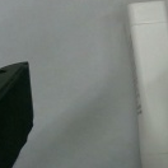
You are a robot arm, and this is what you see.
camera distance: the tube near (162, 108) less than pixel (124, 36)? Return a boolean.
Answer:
true
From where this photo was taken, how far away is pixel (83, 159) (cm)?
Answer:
The camera is 13.7 cm from pixel (83, 159).
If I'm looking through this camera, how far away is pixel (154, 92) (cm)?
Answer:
Pixel (154, 92) sits about 11.9 cm away.
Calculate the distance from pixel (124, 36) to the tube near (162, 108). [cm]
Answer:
roughly 4.9 cm
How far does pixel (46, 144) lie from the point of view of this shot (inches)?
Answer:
The camera is 5.5 in from pixel (46, 144).
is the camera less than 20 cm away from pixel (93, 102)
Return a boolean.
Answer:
true
